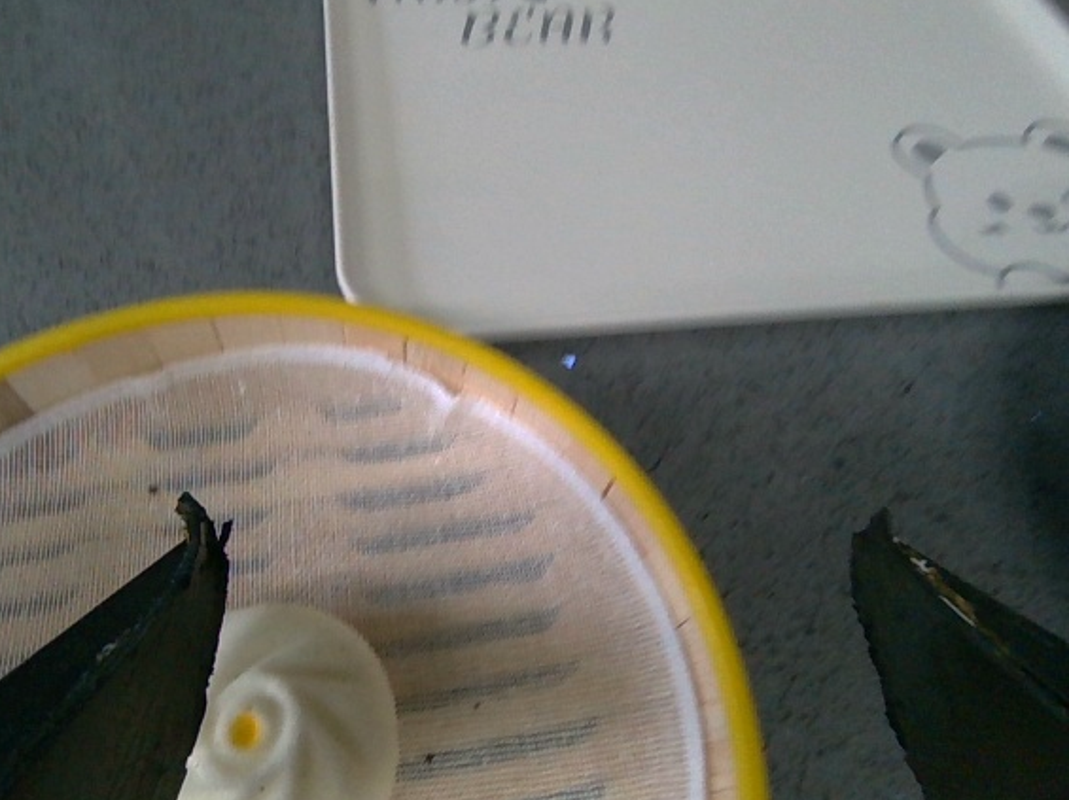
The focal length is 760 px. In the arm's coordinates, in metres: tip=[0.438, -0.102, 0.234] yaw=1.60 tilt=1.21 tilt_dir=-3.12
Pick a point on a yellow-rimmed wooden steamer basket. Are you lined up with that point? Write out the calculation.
Yellow-rimmed wooden steamer basket: pixel (415, 490)
Going straight down, the gripper lands at: (480, 753)
Gap right in the image ≈ -0.019 m
Gap up in the image ≈ 0.066 m
Image right, in the arm's axes = (cos(yaw), sin(yaw)) = (cos(1.60), sin(1.60)) = (-0.029, 1.000)
Image up, in the arm's axes = (-sin(yaw), cos(yaw)) = (-1.000, -0.029)
Move = gap right × image right + gap up × image up = -0.019 × (-0.029, 1.000) + 0.066 × (-1.000, -0.029) = (-0.065, -0.021) m
Target = tip + move = (0.438, -0.102) + (-0.065, -0.021) = (0.373, -0.123) m
Length of the move = √((-0.065)² + (-0.021)²) = 0.068 m
Lined up (within 0.02 m)? 0.068 ≥ 0.02, so no
